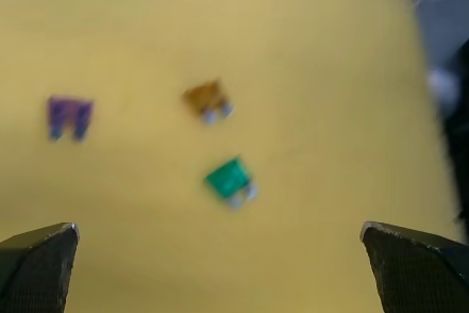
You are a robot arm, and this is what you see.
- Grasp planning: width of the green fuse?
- 1.6 cm.
